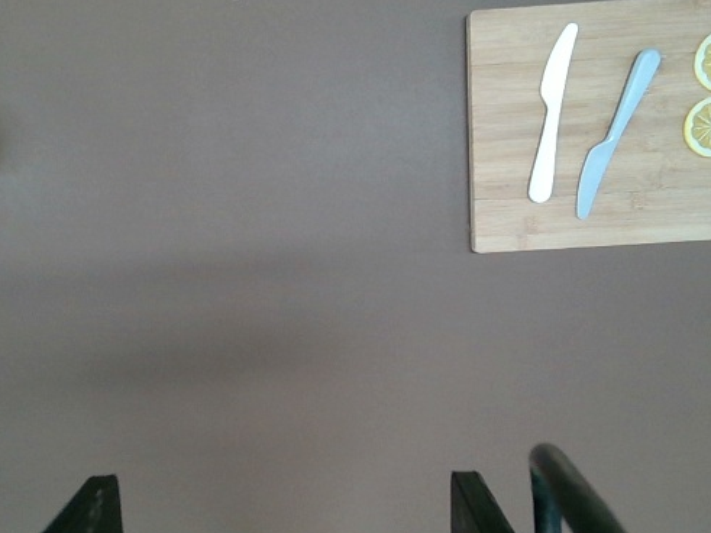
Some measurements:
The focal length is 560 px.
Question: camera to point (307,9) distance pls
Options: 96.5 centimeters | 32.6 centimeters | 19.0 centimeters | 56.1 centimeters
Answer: 56.1 centimeters

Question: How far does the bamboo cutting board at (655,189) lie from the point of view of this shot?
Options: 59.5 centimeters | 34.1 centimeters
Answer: 59.5 centimeters

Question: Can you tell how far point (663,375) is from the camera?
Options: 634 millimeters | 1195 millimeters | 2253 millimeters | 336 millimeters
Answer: 634 millimeters

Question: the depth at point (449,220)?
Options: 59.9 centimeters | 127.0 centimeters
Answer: 59.9 centimeters

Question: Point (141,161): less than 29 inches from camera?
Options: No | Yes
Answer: Yes

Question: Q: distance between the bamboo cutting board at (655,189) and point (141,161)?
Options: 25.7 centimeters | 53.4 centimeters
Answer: 53.4 centimeters

